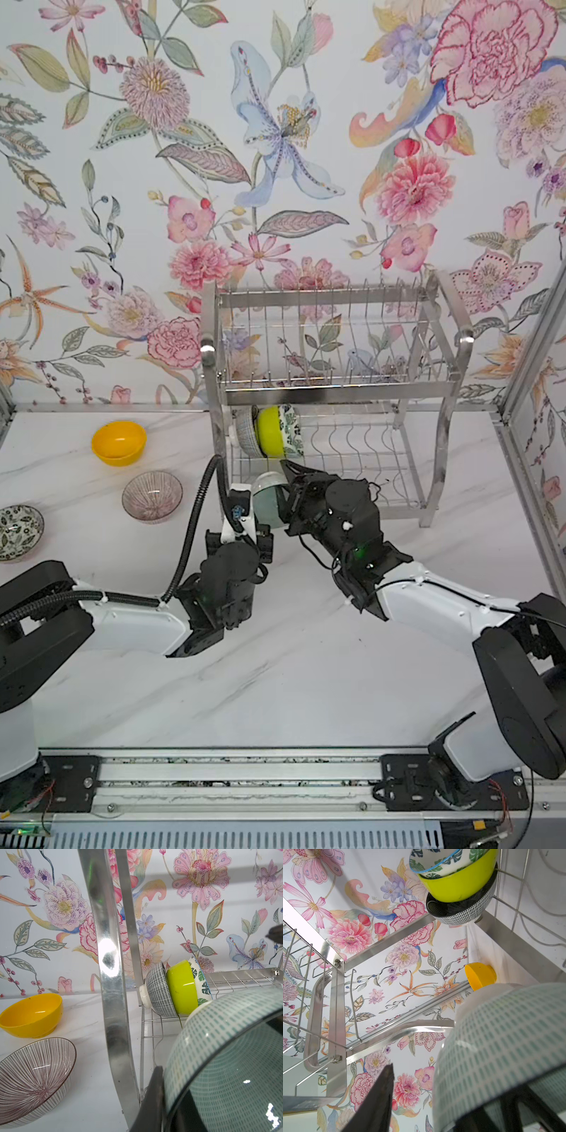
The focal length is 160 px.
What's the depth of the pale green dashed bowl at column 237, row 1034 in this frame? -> Depth: 5.2 cm.
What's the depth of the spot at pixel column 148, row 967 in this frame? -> Depth: 52.2 cm.
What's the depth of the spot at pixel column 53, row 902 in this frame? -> Depth: 46.3 cm.
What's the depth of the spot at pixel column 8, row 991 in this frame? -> Depth: 60.7 cm.
